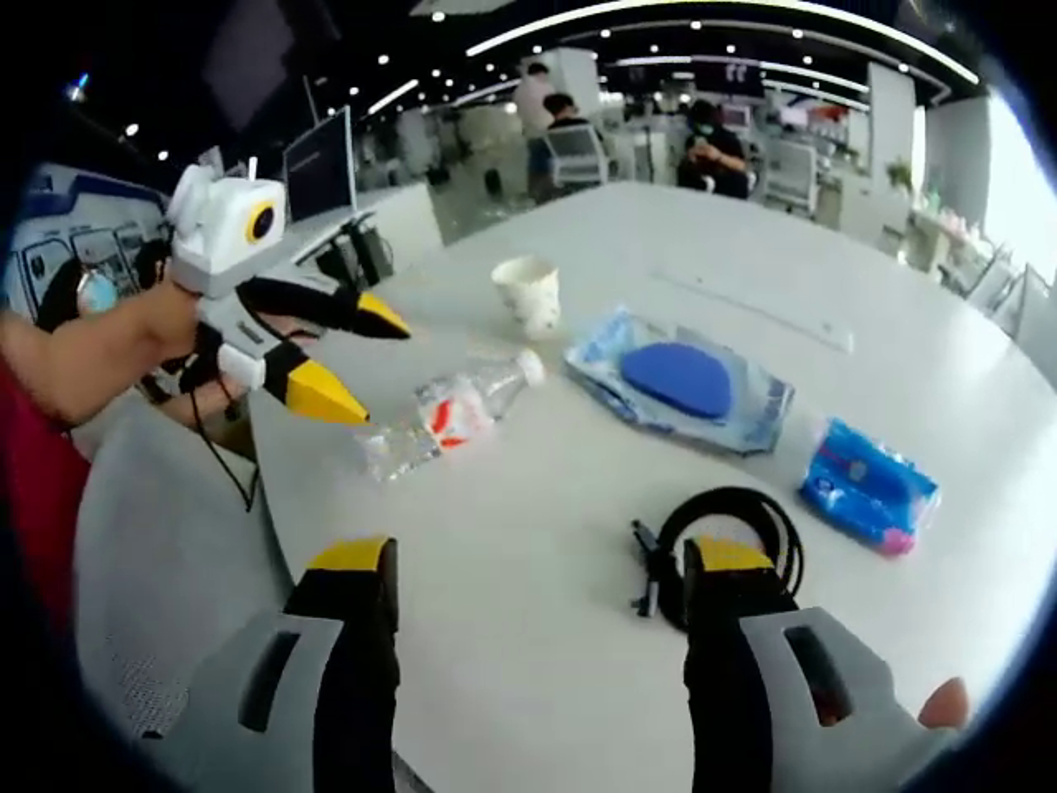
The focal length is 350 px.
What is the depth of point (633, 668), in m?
0.152
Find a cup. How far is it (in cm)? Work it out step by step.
Pixel: (522, 293)
Edges: (509, 308), (557, 284)
Span in the image = sqrt((557 - 509)**2 + (308 - 284)**2) = 54 px
Physical span ~ 5.4 cm
Distance from the camera = focal length * physical span / span in the image = 350 * 5.4 / 54 = 35.0 cm
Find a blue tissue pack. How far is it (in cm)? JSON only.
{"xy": [669, 380], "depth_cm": 29.9}
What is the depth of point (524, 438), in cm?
29.6
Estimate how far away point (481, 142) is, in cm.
362.4
